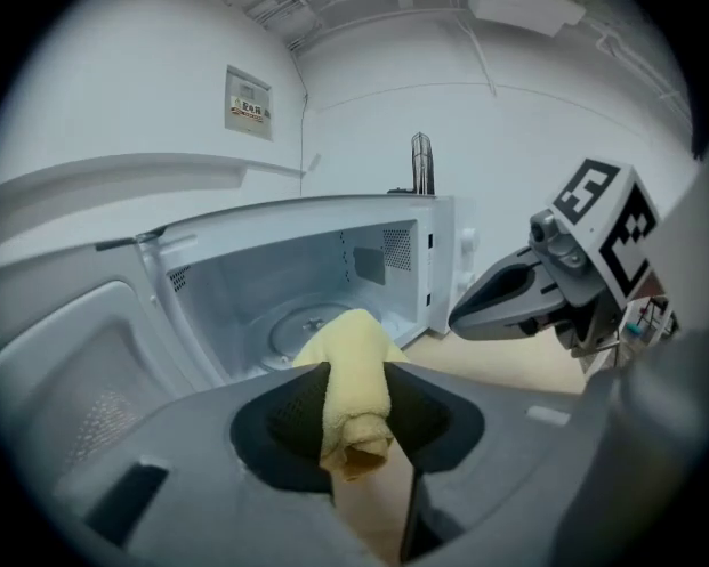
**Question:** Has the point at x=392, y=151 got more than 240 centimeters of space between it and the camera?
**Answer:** No

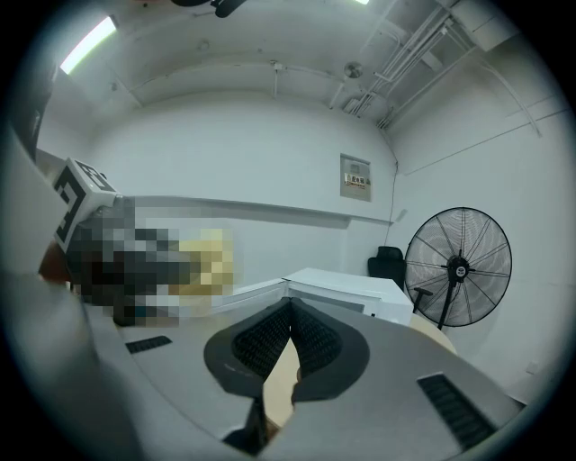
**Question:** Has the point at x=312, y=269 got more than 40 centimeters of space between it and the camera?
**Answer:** Yes

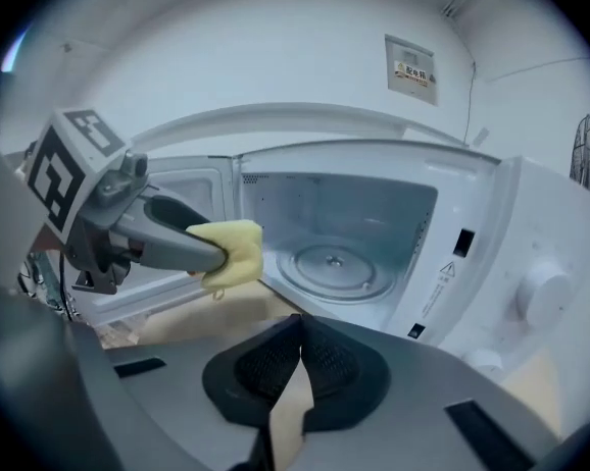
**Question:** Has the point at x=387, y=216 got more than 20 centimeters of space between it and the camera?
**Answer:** Yes

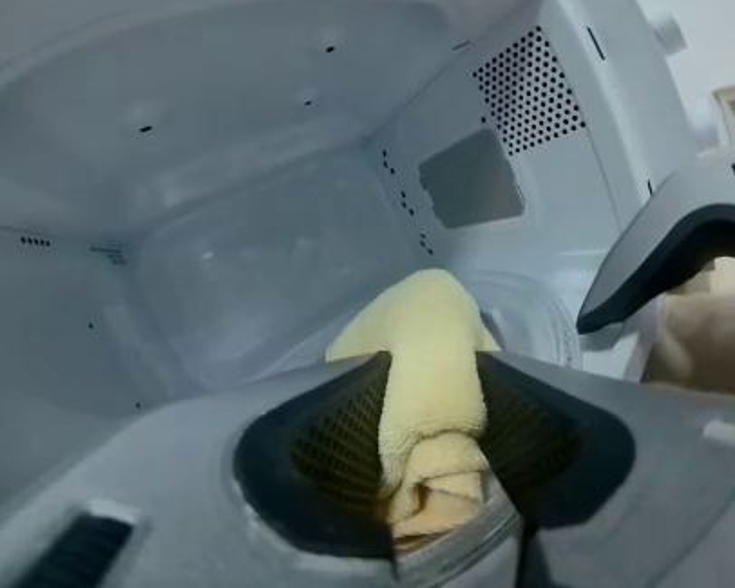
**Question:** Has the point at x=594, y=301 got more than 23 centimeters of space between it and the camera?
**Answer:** No

